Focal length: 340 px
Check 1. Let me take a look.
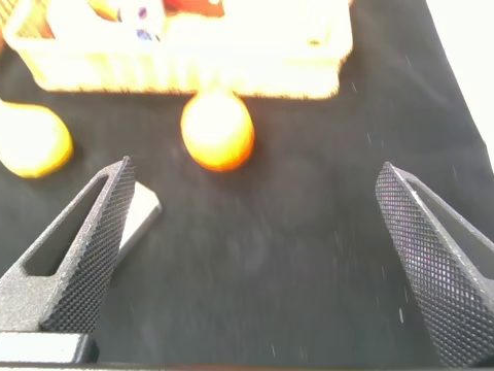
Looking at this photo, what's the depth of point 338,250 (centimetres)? About 32.1 centimetres.
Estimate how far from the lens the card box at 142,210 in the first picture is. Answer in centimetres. I'd estimate 32.2 centimetres.
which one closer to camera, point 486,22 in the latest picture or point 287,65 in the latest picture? It's point 287,65 in the latest picture.
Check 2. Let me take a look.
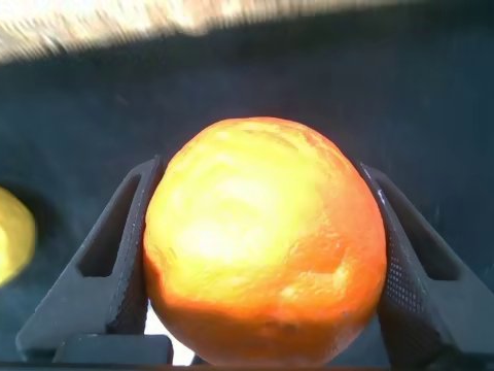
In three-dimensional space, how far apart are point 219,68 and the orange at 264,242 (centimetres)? ~14.6 centimetres
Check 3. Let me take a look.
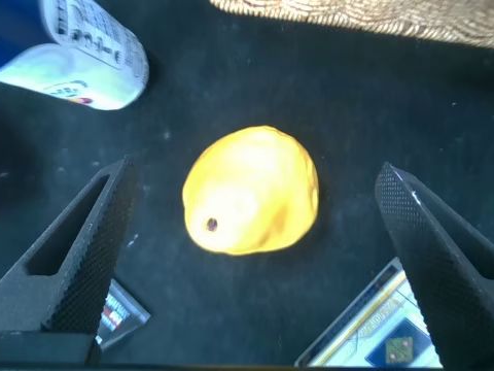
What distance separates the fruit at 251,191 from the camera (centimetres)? The fruit at 251,191 sits about 13.6 centimetres away.
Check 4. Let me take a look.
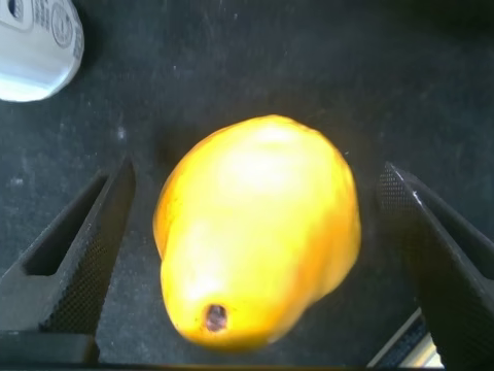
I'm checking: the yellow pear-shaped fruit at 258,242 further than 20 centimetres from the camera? No
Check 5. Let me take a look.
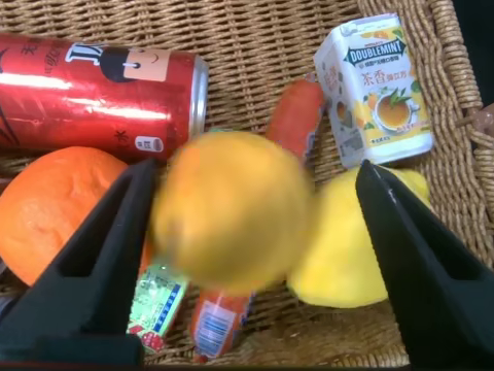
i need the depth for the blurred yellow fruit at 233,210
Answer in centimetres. 11.7 centimetres.
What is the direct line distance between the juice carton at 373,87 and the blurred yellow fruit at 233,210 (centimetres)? roughly 11.6 centimetres
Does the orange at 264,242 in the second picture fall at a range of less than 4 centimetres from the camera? No
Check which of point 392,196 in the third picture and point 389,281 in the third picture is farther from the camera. It's point 389,281 in the third picture.
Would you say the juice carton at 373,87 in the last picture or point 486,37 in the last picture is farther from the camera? The farther one is point 486,37 in the last picture.
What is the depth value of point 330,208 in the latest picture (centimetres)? 15.9 centimetres from the camera.
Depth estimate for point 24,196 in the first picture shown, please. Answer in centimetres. Roughly 34.8 centimetres.
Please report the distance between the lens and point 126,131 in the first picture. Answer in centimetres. It's roughly 39.0 centimetres from the lens.
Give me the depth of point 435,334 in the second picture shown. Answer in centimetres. Looks like 7.2 centimetres.
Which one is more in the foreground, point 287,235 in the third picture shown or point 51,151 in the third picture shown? It's point 287,235 in the third picture shown.
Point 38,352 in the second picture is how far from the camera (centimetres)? Its depth is about 6.2 centimetres.
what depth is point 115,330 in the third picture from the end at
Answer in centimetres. Close to 20.8 centimetres.
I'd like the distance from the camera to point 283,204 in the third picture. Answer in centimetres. The camera is 14.8 centimetres from point 283,204 in the third picture.
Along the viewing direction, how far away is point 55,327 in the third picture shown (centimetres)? It's about 6.8 centimetres away.
